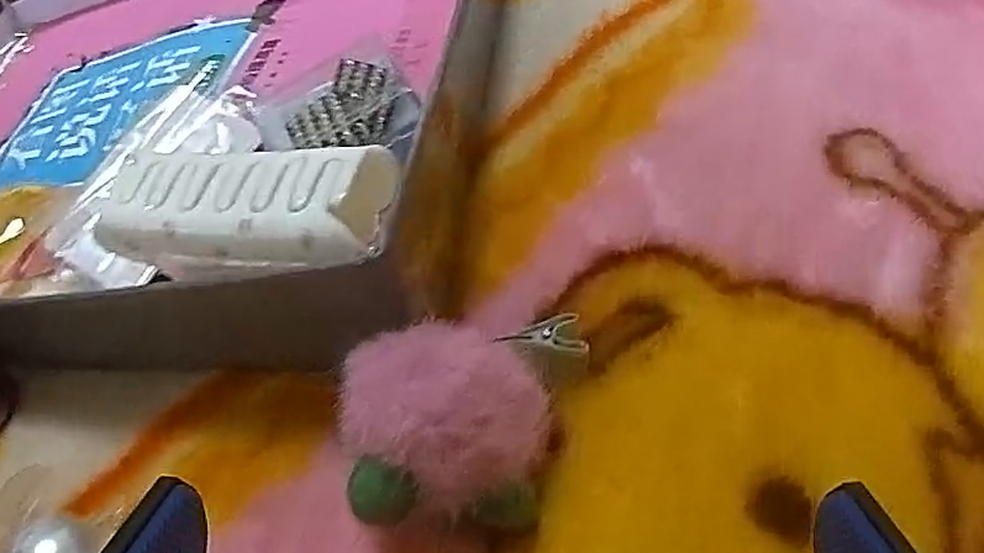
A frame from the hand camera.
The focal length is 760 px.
How far into the scene is the shallow grey box located at x=287, y=319, counting from the camera?
(A) 422 mm
(B) 156 mm
(C) 257 mm
Answer: B
How far into the scene is the pink pom-pom located at x=438, y=403, counting from the camera?
(A) 29 mm
(B) 61 mm
(C) 129 mm
(D) 272 mm
Answer: C
What's the overall length of the pink pom-pom located at x=438, y=403?
(A) 39 mm
(B) 59 mm
(C) 26 mm
(D) 18 mm
Answer: A
Estimate the pink pom-pom located at x=438, y=403's real width, not how big it looks in the image.
(A) 17 mm
(B) 10 mm
(C) 47 mm
(D) 28 mm
Answer: D
How far off is the shallow grey box located at x=287, y=319 from the pink pom-pom located at x=438, y=403?
(A) 12 mm
(B) 46 mm
(C) 23 mm
Answer: B
